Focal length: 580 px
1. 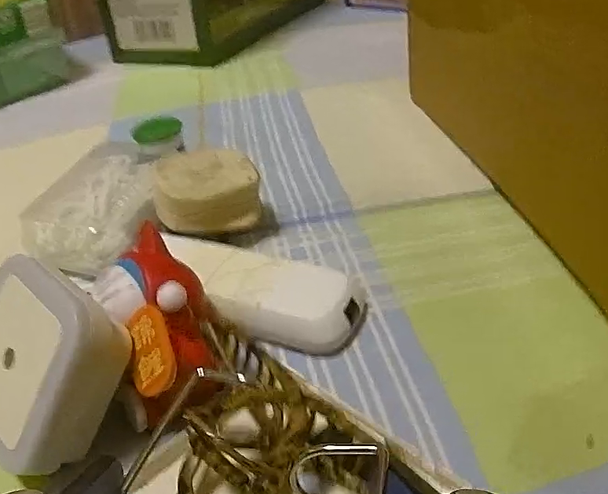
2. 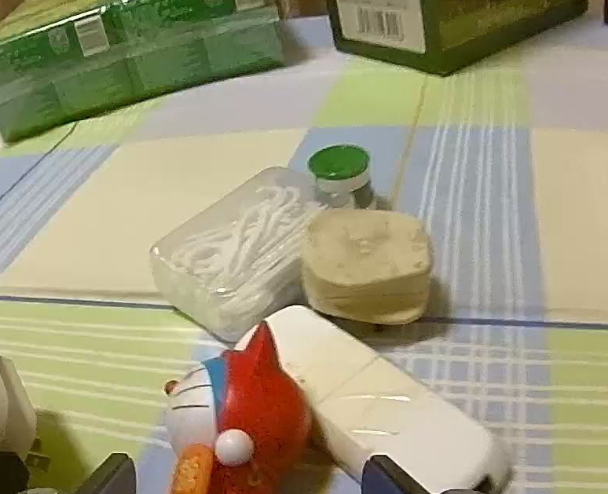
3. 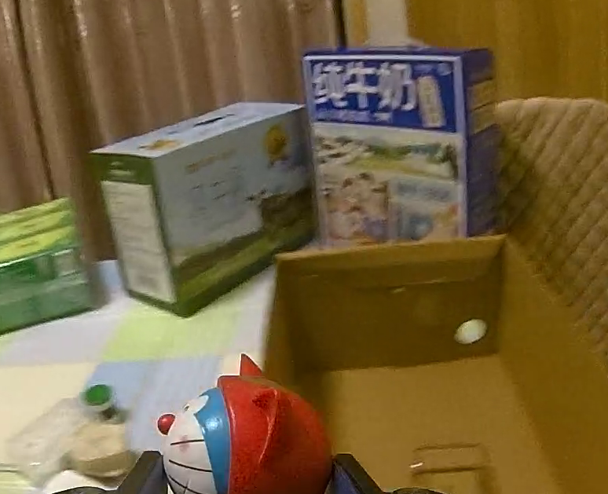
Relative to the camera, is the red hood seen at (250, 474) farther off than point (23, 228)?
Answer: No
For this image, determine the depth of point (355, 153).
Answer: 74.4 cm
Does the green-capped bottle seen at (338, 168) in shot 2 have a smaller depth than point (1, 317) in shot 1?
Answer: No
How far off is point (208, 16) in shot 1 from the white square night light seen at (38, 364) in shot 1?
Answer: 39.4 cm
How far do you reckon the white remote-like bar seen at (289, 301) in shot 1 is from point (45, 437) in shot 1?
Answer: 10.6 cm
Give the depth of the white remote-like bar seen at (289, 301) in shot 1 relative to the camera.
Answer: 23.0 cm
